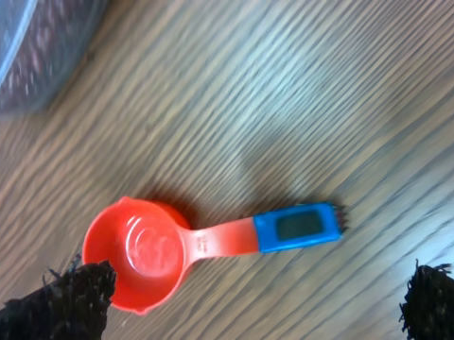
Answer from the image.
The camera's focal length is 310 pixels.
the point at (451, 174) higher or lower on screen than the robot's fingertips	higher
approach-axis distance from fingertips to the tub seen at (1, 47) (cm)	6
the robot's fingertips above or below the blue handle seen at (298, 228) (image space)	below
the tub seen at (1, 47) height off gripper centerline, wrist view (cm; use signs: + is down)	-6
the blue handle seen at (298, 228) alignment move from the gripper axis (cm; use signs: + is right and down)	[2, 3]
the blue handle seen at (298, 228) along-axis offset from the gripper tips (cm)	7
